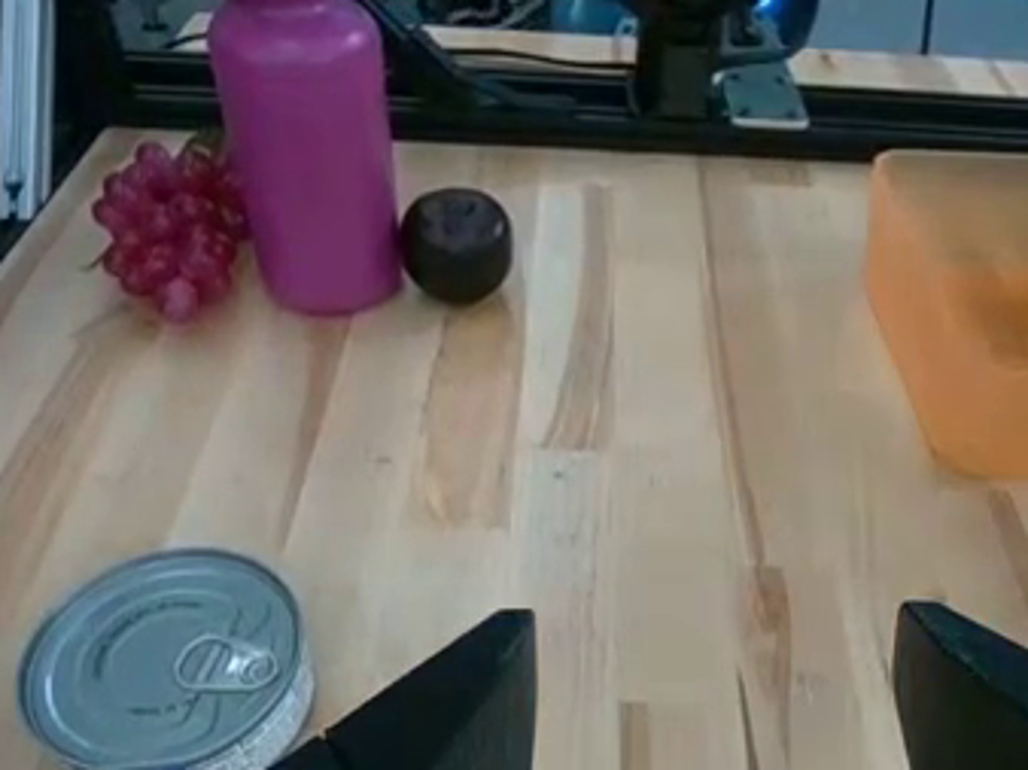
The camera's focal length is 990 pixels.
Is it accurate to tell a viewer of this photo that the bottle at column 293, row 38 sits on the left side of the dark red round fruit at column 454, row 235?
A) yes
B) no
A) yes
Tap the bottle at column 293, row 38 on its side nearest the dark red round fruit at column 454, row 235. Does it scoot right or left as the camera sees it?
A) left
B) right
A) left
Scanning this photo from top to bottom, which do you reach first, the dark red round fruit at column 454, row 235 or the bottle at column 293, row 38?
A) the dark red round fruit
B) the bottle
B) the bottle
